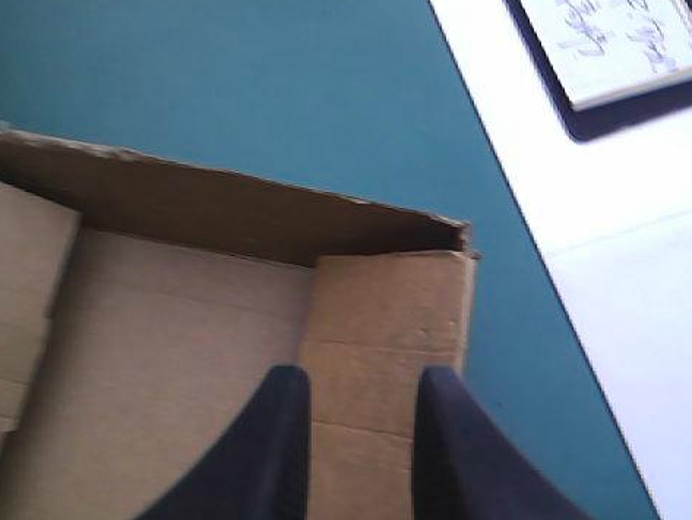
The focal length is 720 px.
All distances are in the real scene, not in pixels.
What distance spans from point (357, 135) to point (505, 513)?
1.247ft

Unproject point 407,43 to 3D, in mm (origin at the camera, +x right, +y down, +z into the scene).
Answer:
(39, -139, 458)

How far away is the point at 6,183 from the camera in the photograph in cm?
39.9

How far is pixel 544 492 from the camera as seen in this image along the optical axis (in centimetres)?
8.3

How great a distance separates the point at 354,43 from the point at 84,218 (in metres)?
0.199

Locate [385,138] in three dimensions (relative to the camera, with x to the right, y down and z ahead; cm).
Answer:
(2.4, -7.5, 44.3)

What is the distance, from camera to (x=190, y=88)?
45.2 cm

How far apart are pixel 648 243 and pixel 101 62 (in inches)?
13.95

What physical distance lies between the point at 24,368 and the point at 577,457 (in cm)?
29.5

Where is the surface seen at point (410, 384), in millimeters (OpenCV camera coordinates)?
(29, 56, 327)

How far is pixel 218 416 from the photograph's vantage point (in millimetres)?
406

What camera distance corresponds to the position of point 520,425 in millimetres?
400

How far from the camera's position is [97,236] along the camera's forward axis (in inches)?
16.99

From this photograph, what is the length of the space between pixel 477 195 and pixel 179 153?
0.184m

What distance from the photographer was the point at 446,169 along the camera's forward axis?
1.434 feet

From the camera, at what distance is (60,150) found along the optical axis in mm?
338

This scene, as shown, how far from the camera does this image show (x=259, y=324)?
41.7 centimetres

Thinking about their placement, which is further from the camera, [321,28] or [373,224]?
[321,28]

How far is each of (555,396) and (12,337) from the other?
290mm
